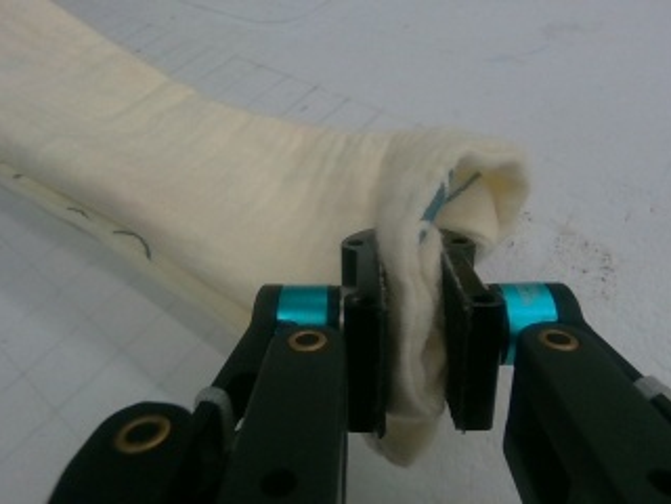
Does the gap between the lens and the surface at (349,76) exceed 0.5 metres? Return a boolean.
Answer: False
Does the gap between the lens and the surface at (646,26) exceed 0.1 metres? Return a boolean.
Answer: True
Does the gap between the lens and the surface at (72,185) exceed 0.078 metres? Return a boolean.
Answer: True
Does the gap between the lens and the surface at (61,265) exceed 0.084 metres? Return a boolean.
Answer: True
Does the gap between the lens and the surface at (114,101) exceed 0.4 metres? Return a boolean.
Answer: False
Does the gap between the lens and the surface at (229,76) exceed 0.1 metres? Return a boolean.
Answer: True
